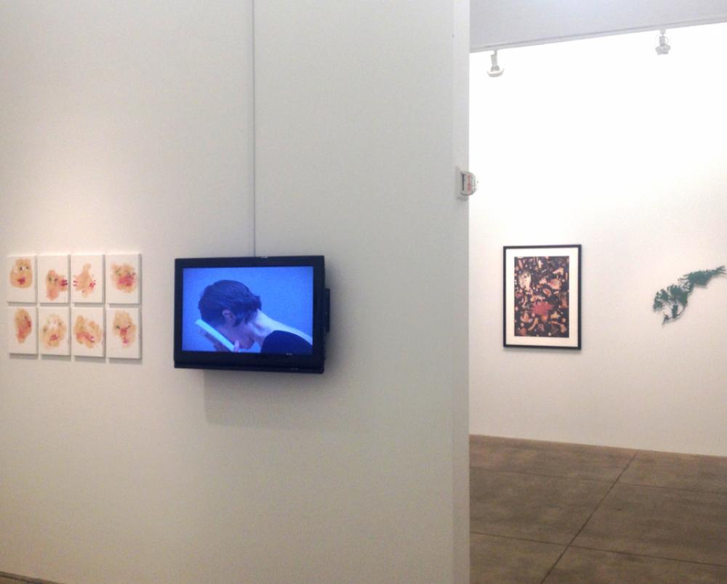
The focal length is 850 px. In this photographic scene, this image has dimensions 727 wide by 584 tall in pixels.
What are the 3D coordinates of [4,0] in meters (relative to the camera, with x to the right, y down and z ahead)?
(-2.15, -1.75, 5.11)

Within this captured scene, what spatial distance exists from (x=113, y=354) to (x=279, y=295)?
1.20 meters

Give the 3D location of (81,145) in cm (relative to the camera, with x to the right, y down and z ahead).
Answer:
(-160, -83, 486)

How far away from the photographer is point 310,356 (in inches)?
162

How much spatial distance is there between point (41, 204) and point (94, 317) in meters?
0.77

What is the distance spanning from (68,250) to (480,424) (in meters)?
5.81

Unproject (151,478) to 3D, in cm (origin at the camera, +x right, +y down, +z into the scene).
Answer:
(-116, 102, 468)

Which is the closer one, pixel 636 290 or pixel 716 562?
pixel 716 562

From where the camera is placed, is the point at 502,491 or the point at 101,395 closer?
the point at 101,395

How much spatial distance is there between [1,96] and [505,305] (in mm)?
5814

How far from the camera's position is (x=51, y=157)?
4.93m

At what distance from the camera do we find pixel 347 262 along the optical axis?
13.8 feet

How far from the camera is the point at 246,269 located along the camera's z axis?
14.0 feet

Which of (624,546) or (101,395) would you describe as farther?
(624,546)

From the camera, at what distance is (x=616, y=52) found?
8.88 m

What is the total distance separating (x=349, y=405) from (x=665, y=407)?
5.39 metres

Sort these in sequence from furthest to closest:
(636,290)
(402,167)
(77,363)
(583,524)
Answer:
(636,290)
(583,524)
(77,363)
(402,167)

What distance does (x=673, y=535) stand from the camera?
233 inches

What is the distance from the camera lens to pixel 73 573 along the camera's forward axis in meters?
4.91

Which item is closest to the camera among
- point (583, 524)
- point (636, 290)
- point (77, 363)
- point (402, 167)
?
point (402, 167)

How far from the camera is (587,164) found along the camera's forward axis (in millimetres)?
9023

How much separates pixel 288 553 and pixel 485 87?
6.61m

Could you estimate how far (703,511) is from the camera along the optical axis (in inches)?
257
